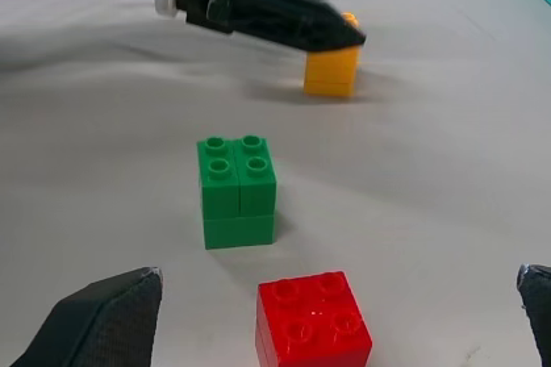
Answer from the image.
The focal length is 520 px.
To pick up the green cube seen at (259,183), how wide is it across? Probably around 0.015 m.
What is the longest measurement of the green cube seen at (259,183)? close to 0.035 m
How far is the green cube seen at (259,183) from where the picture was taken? The green cube seen at (259,183) sits about 0.209 m away.
